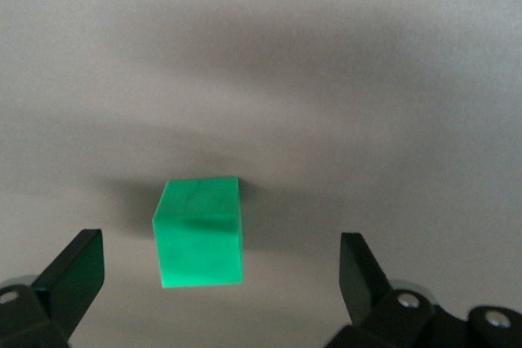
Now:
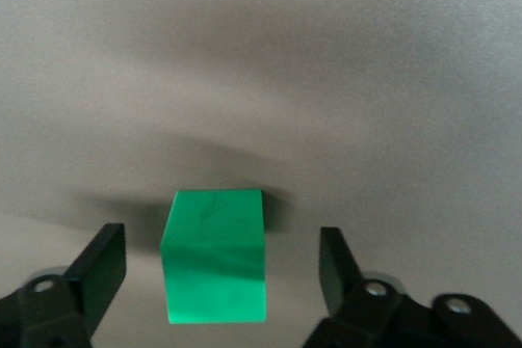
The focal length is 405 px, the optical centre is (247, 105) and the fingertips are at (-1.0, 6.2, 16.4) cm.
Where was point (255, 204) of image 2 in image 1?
[232, 188]
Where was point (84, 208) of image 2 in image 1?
[88, 189]
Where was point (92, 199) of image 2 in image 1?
[94, 182]
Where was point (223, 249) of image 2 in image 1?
[205, 224]
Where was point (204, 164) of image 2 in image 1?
[194, 154]
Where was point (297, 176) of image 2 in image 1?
[276, 165]
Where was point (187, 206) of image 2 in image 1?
[176, 190]
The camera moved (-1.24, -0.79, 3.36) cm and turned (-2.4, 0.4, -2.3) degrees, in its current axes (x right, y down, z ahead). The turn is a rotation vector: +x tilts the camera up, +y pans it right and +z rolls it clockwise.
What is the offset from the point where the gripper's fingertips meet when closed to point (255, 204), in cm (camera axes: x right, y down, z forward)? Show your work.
In image 1: (232, 188)
Lens distortion: small
With the camera's turn undone = (232, 188) rotated by (2.4, -0.4, 2.3) degrees = (226, 170)
Parallax in y = 170 - 204 = -34 px
Pixels from centre = 170 - 105 = 65 px
Depth = (focal length * move down - pixels from centre * move ahead) / parallax = (405 * (-0.79) - 65 * 3.36) / (-34) = (-319.95 - 218.4) / (-34) = -538.35 / (-34) = 15.8 cm
Right of the camera = (x - centre x) * depth / focal length = (255 - 247) * 15.8 / 405 = 0.3 cm
Down from the camera = (y - centre y) * depth / focal length = (204 - 105) * 15.8 / 405 = 3.9 cm
Offset = (right, down, depth) - fingertips = (0.3, 3.9, 15.8) - (-1.0, 6.2, 16.4) = (1.3, -2.3, -0.6) cm
If I closed now, would that point be between the fingertips? no
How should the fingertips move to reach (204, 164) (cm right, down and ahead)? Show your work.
In image 1: (194, 154)
Lens distortion: small
With the camera's turn undone = (194, 154) rotated by (2.4, -0.4, 2.3) degrees = (190, 135)
Parallax in y = 135 - 164 = -29 px
Pixels from centre = 135 - 105 = 30 px
Depth = (focal length * move down - pixels from centre * move ahead) / parallax = (405 * (-0.79) - 30 * 3.36) / (-29) = (-319.95 - 100.8) / (-29) = -420.75 / (-29) = 14.5 cm
Right of the camera = (x - centre x) * depth / focal length = (204 - 247) * 14.5 / 405 = -1.5 cm
Down from the camera = (y - centre y) * depth / focal length = (164 - 105) * 14.5 / 405 = 2.1 cm
Offset = (right, down, depth) - fingertips = (-1.5, 2.1, 14.5) - (-1.0, 6.2, 16.4) = (-0.5, -4.1, -1.9) cm
If I closed now, would that point be between the fingertips? no
